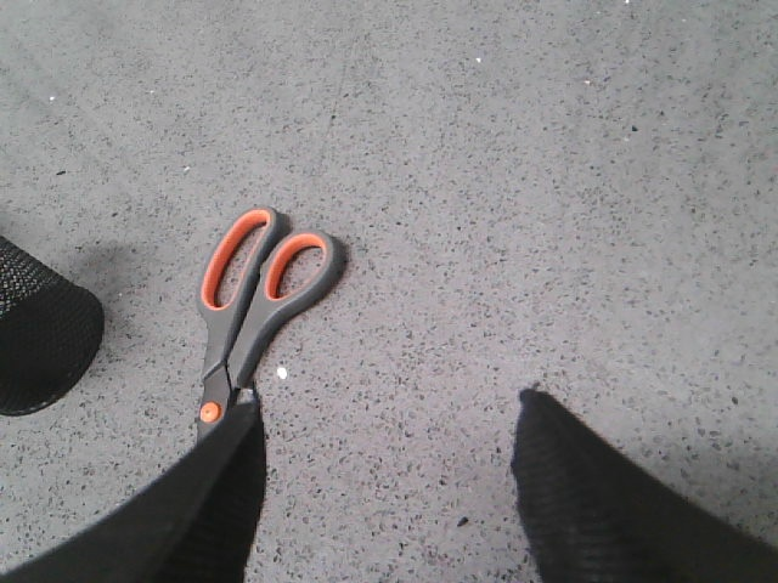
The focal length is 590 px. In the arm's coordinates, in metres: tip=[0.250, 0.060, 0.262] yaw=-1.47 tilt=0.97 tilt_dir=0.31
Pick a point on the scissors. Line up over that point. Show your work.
Scissors: at (244, 324)
Spot straight below the gripper: (508, 553)
Offset right in the image ≈ -0.118 m
Offset up in the image ≈ 0.113 m
Image right, in the arm's axes = (cos(yaw), sin(yaw)) = (cos(-1.47), sin(-1.47)) = (0.101, -0.995)
Image up, in the arm's axes = (-sin(yaw), cos(yaw)) = (0.995, 0.101)
Move = offset right × image right + offset up × image up = -0.118 × (0.101, -0.995) + 0.113 × (0.995, 0.101) = (0.101, 0.129) m
New position = tip + move = (0.250, 0.060) + (0.101, 0.129) = (0.351, 0.189) m
Length of the move = √(0.101² + 0.129²) = 0.164 m
Already lined up (within 0.02 m)? 0.164 ≥ 0.02, so no
